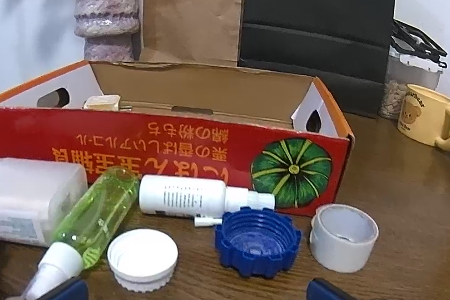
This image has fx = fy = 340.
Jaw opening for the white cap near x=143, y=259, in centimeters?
The true width of the white cap near x=143, y=259 is 4.1 cm.
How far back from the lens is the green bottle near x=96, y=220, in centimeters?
The distance from the camera to the green bottle near x=96, y=220 is 20.3 cm.
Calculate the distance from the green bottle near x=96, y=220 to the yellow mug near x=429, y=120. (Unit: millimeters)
The actual distance between the green bottle near x=96, y=220 and the yellow mug near x=429, y=120 is close to 491 mm.
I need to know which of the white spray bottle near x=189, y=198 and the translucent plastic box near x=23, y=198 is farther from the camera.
As for the white spray bottle near x=189, y=198 and the translucent plastic box near x=23, y=198, the farther away is the white spray bottle.
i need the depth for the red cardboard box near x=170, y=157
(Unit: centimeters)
In camera coordinates, the red cardboard box near x=170, y=157 has a depth of 25.4 cm.
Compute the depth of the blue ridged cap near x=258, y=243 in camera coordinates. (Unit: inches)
In this image, the depth of the blue ridged cap near x=258, y=243 is roughly 8.3 in.
